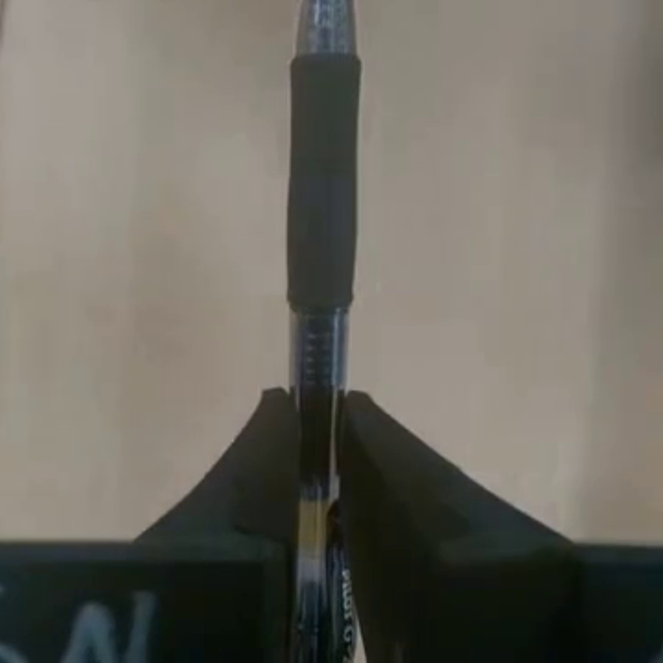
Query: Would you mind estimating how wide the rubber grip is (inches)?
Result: 0.4
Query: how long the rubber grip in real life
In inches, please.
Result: 1.5
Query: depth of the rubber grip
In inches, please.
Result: 3.5
